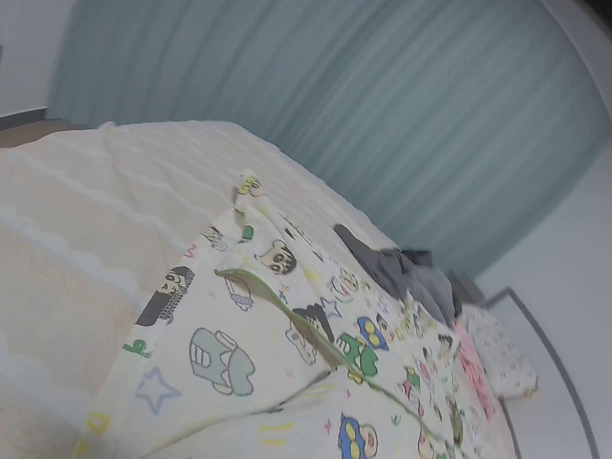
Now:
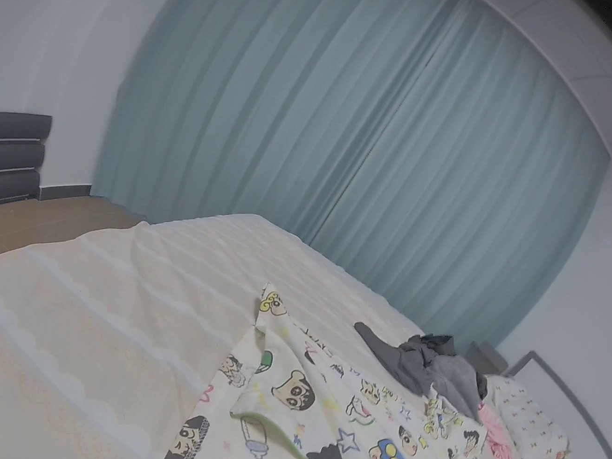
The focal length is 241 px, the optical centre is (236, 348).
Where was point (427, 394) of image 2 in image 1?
[403, 298]
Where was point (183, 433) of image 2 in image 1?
[170, 278]
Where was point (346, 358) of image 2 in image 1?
[325, 249]
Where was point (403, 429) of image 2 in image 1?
[380, 317]
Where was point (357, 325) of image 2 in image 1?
[336, 227]
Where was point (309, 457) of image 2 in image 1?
[295, 311]
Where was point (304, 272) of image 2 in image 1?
[282, 176]
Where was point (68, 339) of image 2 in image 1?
[47, 207]
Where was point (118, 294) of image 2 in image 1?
[94, 174]
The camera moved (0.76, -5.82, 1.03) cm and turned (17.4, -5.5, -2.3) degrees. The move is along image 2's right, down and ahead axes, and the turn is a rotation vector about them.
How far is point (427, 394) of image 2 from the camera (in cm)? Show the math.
Match in image 1: (403, 298)
Lens distortion: too large to triangulate
Depth ≈ 43.0 cm
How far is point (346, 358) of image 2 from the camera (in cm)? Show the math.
Match in image 1: (325, 249)
Lens distortion: too large to triangulate
Depth ≈ 38.3 cm
